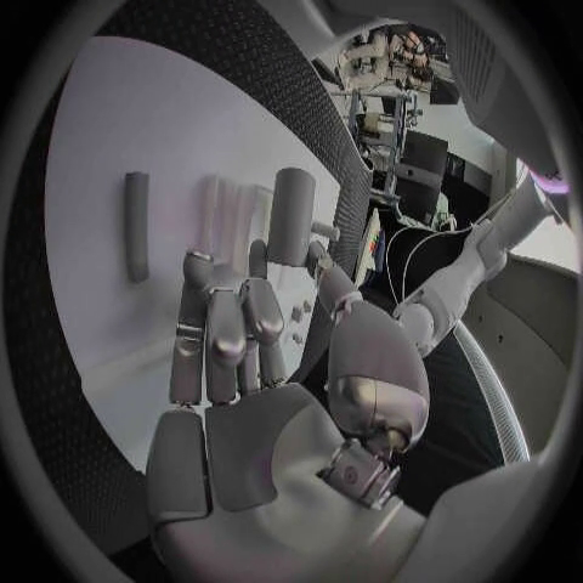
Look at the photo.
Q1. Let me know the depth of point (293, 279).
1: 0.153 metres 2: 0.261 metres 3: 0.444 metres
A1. 2

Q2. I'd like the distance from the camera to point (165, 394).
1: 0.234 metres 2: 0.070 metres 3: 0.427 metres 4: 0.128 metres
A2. 4

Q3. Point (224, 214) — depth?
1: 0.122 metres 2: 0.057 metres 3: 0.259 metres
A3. 1

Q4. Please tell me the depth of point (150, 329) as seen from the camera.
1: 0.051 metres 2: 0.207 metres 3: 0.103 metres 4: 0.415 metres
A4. 3

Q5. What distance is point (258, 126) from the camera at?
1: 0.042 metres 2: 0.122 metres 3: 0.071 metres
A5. 2

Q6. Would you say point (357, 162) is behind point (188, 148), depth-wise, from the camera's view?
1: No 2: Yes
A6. 2

